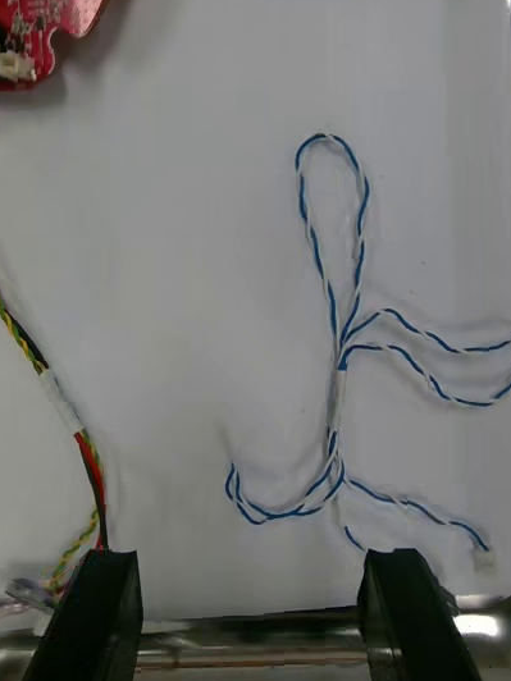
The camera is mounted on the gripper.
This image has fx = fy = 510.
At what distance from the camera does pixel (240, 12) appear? 0.145 metres
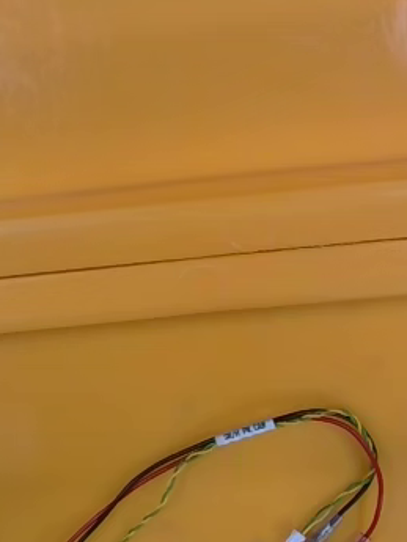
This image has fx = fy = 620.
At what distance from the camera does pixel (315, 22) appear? 0.221 metres
